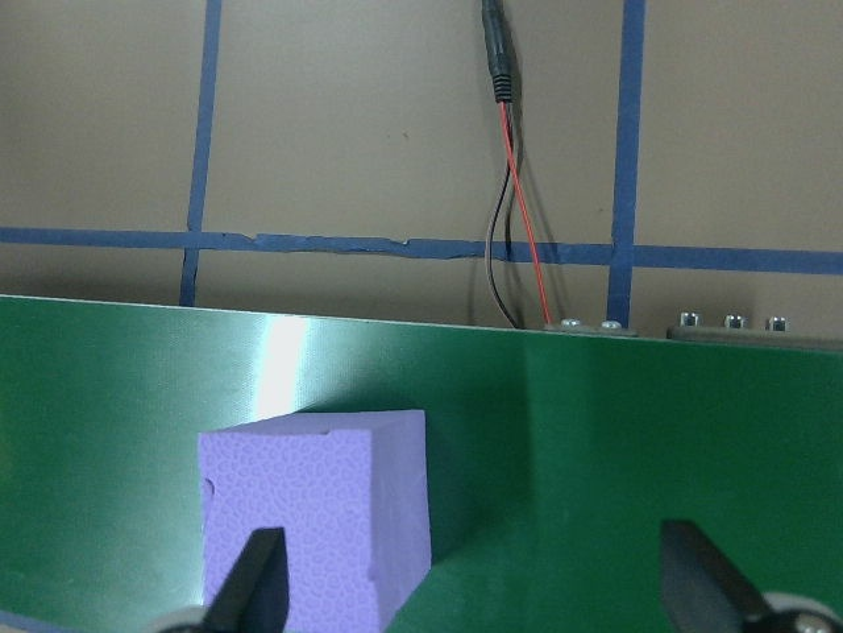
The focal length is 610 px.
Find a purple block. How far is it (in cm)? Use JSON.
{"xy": [316, 516], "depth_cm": 18.4}
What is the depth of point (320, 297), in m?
0.327
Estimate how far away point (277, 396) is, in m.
0.250
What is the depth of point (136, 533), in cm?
26.4
